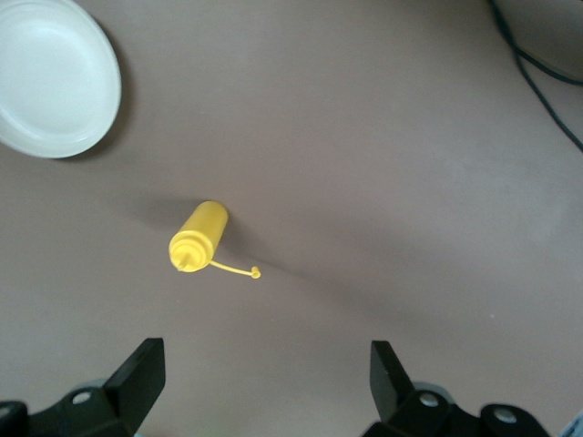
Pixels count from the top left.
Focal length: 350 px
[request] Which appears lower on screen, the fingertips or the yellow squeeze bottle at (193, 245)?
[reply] In the photo, the fingertips appear lower than the yellow squeeze bottle at (193, 245).
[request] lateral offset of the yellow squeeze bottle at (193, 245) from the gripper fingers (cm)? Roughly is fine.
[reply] Roughly 9 cm left.
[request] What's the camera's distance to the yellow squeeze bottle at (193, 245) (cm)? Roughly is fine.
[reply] The yellow squeeze bottle at (193, 245) sits about 37 cm away.
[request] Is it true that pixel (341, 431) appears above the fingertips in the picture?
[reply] No.
